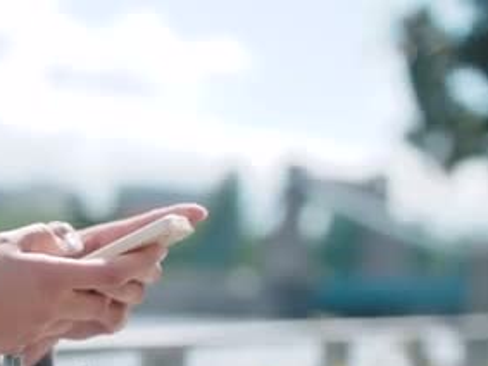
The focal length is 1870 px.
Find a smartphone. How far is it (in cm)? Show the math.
Location: (147, 237)
Edge pixels: (85, 258), (190, 223)
Apparent size = sqrt((190 - 85)^2 + (258 - 223)^2) = 111 px
Real size: about 6.7 cm
Distance from the camera = focal length * real size / apparent size = 1870 * 6.7 / 111 = 112.9 cm
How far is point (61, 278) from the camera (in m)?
1.09
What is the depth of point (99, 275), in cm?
109.5
